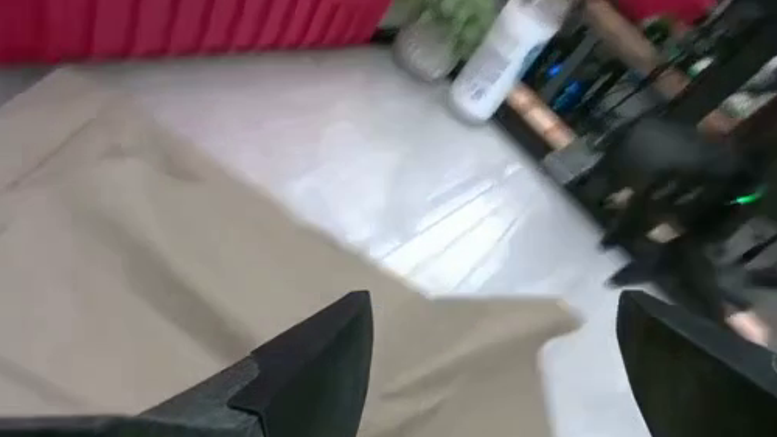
Lateral offset, tool tip to the cloth near [135, 268]? (Unit: centimeters) Number only. Positive means right.
=> -22.4
What is the forward (approach-axis) distance from the jaw tips to the cloth near [135, 268]? (Unit: centimeters) Number only.
=> 21.3
